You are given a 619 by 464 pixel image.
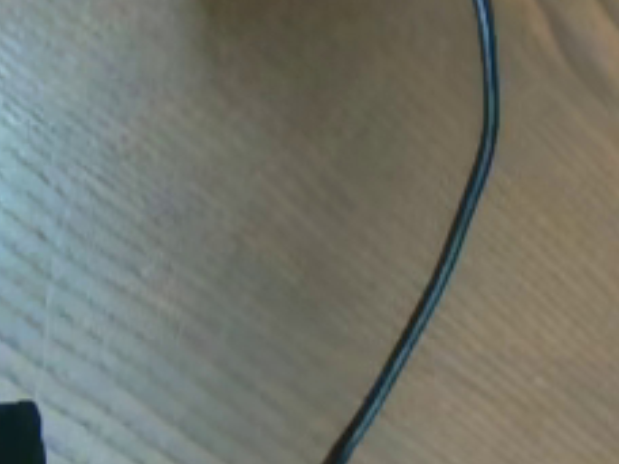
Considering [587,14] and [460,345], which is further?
[460,345]

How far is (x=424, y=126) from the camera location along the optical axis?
25.8cm

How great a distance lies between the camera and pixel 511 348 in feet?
0.947

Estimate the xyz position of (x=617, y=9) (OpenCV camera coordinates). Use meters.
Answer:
(0.096, -0.069, 0.260)

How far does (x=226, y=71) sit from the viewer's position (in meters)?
0.242

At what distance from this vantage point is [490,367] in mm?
289

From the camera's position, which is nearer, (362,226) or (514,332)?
(362,226)

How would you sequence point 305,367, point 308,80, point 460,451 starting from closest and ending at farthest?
point 308,80 → point 305,367 → point 460,451

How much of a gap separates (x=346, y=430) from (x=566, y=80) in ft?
0.422

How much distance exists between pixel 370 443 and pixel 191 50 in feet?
0.444

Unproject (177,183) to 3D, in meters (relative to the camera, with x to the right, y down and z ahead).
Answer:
(-0.035, -0.014, 0.249)

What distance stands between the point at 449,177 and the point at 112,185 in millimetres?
96

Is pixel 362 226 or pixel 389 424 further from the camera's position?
pixel 389 424

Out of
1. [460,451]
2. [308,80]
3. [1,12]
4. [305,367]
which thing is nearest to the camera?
[1,12]

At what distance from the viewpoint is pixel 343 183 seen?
0.259 meters

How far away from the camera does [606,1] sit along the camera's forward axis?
0.847 feet

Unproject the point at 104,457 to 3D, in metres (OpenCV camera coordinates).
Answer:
(-0.056, 0.063, 0.269)

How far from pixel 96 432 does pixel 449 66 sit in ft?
0.474

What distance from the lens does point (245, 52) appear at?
24.1cm

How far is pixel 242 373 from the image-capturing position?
0.271 m

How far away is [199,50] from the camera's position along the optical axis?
23.9 centimetres

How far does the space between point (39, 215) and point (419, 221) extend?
0.106m

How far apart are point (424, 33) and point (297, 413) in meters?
0.121
